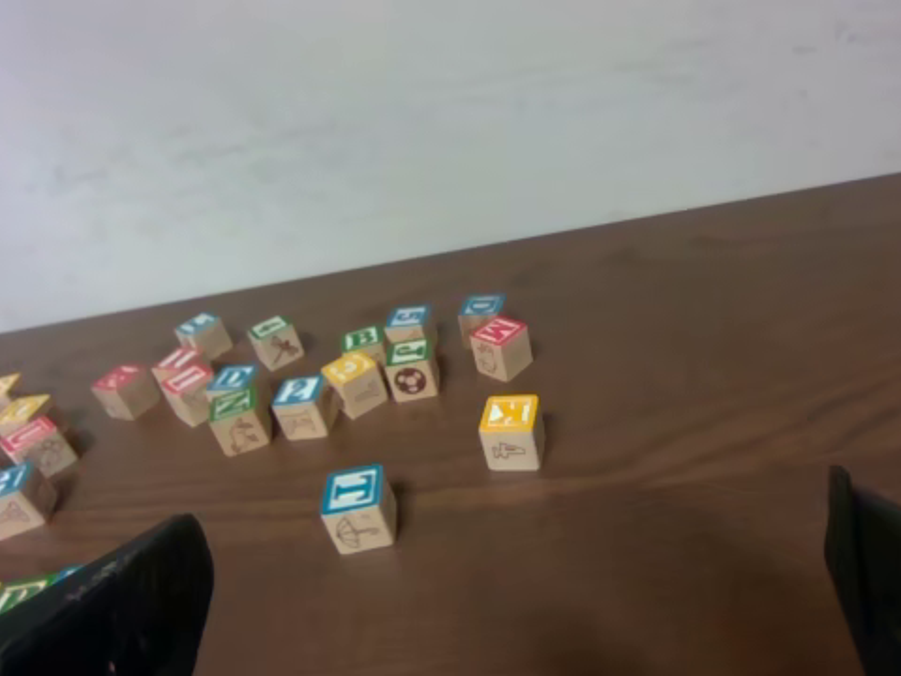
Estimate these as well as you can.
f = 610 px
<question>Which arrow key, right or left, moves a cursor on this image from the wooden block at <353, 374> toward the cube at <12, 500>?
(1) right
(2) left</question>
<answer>(2) left</answer>
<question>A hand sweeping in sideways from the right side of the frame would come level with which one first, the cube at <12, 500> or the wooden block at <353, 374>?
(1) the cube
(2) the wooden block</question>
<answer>(2) the wooden block</answer>
